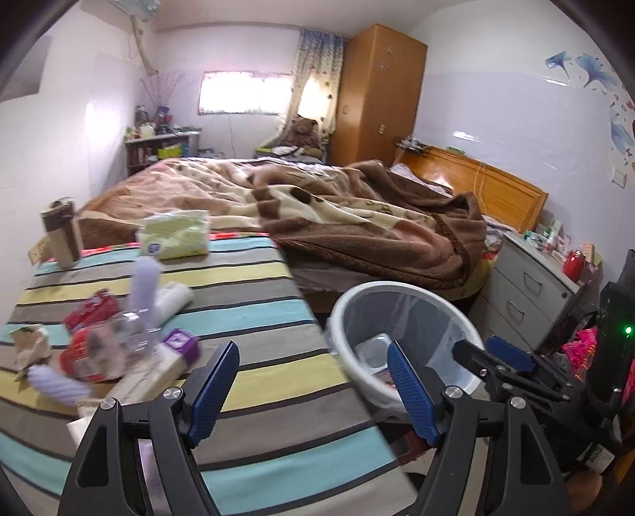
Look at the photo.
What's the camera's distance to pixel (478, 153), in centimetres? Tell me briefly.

Seen from the camera, pixel (478, 153) lies at a depth of 121.7 centimetres.

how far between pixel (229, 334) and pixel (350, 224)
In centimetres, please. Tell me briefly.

As the crow flies, pixel (229, 334) to pixel (350, 224) is 59.4 centimetres.

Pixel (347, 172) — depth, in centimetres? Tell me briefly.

Pixel (347, 172) sits 113.2 centimetres from the camera.

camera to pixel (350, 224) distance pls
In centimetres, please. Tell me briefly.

From where the picture was taken, pixel (350, 224) is about 77.3 centimetres away.

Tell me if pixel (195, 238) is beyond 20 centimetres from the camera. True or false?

True.

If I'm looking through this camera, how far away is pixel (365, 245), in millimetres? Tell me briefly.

From the viewpoint of this photo, pixel (365, 245) is 619 millimetres away.

